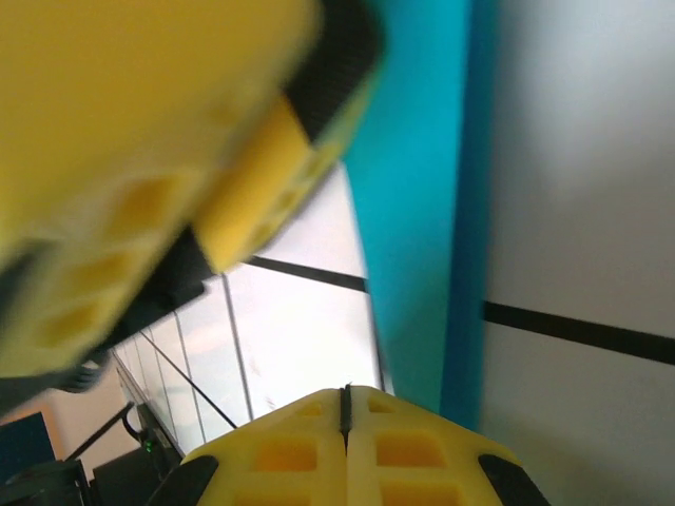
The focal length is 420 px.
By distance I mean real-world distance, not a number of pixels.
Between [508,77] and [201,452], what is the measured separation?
7.7 cm

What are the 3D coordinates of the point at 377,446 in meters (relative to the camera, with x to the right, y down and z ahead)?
(0.007, 0.031, 0.069)

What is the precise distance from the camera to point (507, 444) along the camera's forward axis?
0.082 metres

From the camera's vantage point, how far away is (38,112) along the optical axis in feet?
0.100

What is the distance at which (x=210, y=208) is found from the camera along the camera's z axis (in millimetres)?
91

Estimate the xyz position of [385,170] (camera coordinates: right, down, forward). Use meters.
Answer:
(0.010, -0.017, 0.083)

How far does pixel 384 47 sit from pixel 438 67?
0.42 inches

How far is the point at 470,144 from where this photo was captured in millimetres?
72

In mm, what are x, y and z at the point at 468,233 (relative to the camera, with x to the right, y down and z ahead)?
(25, -4, 78)

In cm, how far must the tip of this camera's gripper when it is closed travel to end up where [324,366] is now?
4.1

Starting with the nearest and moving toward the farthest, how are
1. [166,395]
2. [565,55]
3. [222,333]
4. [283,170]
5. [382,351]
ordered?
[565,55], [283,170], [382,351], [222,333], [166,395]

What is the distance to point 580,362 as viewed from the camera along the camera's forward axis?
0.220ft

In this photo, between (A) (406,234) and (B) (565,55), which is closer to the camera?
(B) (565,55)

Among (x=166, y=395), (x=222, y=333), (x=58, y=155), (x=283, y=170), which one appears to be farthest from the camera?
(x=166, y=395)

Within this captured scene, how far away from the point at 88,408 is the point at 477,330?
0.745m

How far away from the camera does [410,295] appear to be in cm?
8.9

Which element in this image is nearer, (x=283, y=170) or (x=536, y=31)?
(x=536, y=31)

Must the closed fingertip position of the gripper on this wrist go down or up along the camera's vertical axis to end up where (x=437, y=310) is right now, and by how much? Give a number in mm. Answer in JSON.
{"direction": "up", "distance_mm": 24}

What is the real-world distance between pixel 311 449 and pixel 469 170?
0.183ft

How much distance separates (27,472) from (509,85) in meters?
0.479

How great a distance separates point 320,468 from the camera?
6.1 centimetres

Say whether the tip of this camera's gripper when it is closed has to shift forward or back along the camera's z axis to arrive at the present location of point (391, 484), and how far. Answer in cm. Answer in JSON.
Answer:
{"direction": "back", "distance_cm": 3.5}

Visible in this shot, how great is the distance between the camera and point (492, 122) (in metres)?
0.069

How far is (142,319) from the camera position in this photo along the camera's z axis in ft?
0.333

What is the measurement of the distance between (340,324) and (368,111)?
2.45 inches

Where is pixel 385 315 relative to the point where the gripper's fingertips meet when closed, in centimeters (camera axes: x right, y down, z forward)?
(0.9, -2.1, 0.4)

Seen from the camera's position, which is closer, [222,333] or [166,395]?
[222,333]
